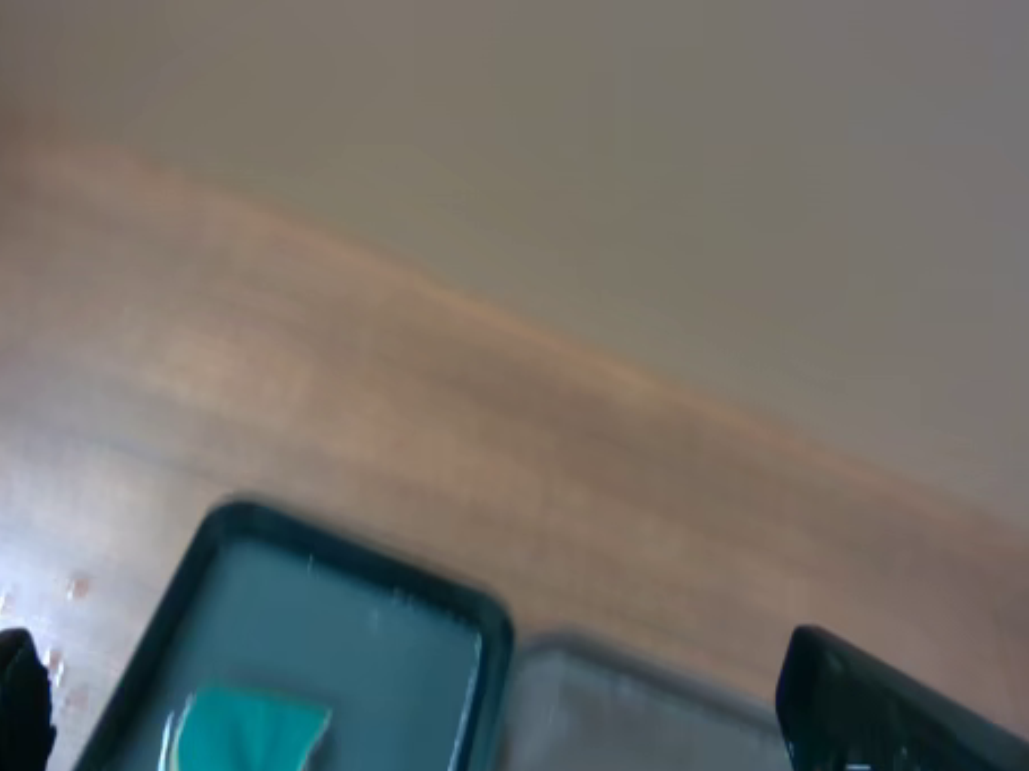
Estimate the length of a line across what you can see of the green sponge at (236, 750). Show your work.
Physical size ≈ 6.6 cm
Edges: (173, 750), (313, 750)
Apparent size = 313 − 173 = 140 px
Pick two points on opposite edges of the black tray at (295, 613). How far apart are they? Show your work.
Physical size ≈ 20.5 cm
Edges: (133, 656), (509, 660)
Apparent size = √((509 − 133)² + (660 − 656)²) = 376 px
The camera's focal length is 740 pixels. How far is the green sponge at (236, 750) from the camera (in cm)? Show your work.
Distance from the camera = focal length × physical size ÷ apparent size = 740 × 6.6 ÷ 140 = 34.9 cm
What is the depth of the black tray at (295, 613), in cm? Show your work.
Distance from the camera = focal length × physical size ÷ apparent size = 740 × 20.5 ÷ 376 = 40.3 cm
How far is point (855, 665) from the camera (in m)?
0.080
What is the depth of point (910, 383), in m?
0.558
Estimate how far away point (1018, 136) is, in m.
0.418
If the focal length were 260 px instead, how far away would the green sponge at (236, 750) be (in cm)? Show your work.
Distance from the camera = focal length × physical size ÷ apparent size = 260 × 6.6 ÷ 140 = 12.3 cm
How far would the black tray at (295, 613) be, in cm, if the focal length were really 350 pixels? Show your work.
Distance from the camera = focal length × physical size ÷ apparent size = 350 × 20.5 ÷ 376 = 19.1 cm
